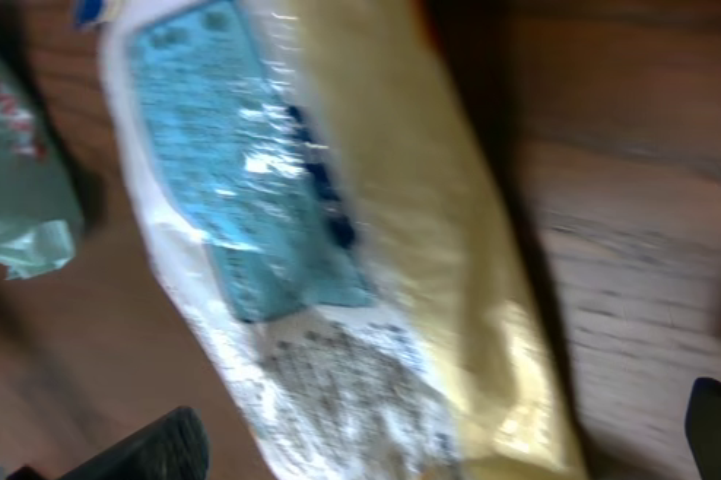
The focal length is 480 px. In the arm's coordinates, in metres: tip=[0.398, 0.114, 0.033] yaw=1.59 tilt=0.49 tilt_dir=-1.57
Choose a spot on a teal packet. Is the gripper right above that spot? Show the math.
Teal packet: pixel (24, 212)
Where the gripper would land: (465, 385)
Error right in the picture ≈ -0.203 m
Error up in the picture ≈ 0.010 m
Picture right, in the arm's axes = (cos(yaw), sin(yaw)) = (cos(1.59), sin(1.59)) = (-0.019, 1.000)
Picture up, in the arm's axes = (-sin(yaw), cos(yaw)) = (-1.000, -0.019)
Move = error right × picture right + error up × picture up = -0.203 × (-0.019, 1.000) + 0.010 × (-1.000, -0.019) = (-0.006, -0.203) m
New position = tip + move = (0.398, 0.114) + (-0.006, -0.203) = (0.392, -0.089) m
Distance to move = √((-0.006)² + (-0.203)²) = 0.203 m
Lined up (within 0.02 m)? 0.203 ≥ 0.02, so no
